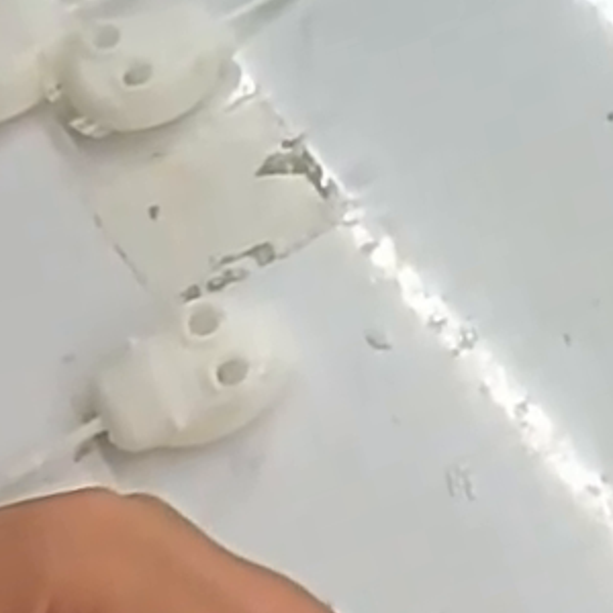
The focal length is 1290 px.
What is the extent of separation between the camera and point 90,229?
0.33m

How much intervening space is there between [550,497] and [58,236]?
0.14m

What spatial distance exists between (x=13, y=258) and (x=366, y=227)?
0.289 feet

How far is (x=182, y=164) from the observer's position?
1.088 feet

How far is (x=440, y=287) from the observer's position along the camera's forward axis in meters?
0.32

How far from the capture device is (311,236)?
323 mm

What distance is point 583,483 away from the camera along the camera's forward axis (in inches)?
11.44

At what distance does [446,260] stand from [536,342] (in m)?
0.03

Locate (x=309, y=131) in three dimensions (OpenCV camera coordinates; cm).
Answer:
(0.1, -4.5, 33.4)

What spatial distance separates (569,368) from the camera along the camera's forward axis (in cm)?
30.3

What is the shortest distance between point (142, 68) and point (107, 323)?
6.5 cm

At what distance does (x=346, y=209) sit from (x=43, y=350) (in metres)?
0.08

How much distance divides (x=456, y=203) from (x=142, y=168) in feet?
0.27

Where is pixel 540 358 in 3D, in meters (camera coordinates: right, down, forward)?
(0.056, 0.012, 0.305)

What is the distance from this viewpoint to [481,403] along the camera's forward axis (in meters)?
0.30

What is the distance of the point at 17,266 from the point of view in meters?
0.32

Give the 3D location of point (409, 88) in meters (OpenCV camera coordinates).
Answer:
(0.027, -0.058, 0.340)

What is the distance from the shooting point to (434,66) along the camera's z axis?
0.34 metres
